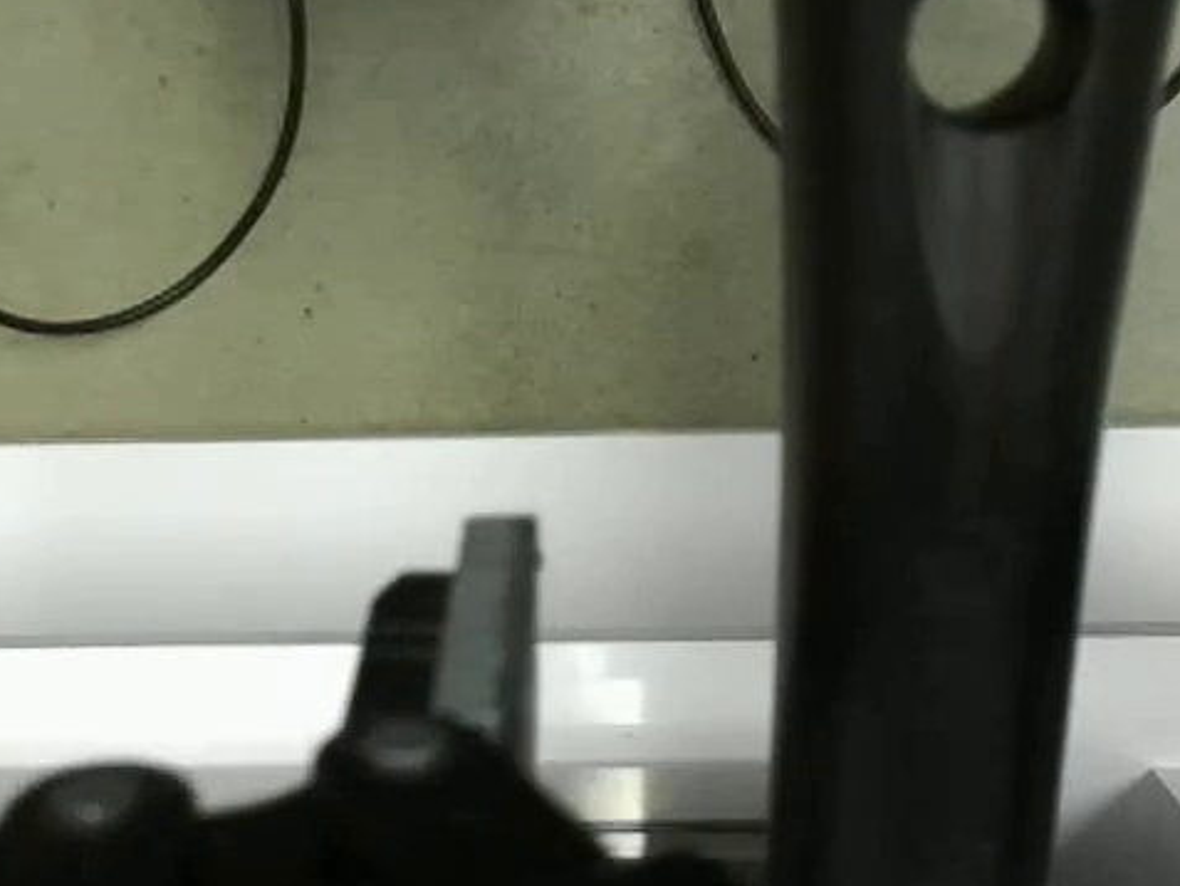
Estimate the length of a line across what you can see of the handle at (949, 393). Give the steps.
Actual size: about 2.5 cm
Endpoints: (786, 370), (1102, 415)
Apparent size = sqrt((1102 - 786)^2 + (415 - 370)^2) = 319 px
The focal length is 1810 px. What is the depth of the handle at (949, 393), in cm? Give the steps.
Depth = focal length * actual size / apparent size = 1810 * 2.5 / 319 = 14.2 cm
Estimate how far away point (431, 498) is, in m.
1.105
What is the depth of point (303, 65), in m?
1.182
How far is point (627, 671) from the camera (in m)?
0.684
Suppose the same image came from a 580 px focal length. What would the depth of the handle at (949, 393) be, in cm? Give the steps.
Depth = focal length * actual size / apparent size = 580 * 2.5 / 319 = 4.5 cm
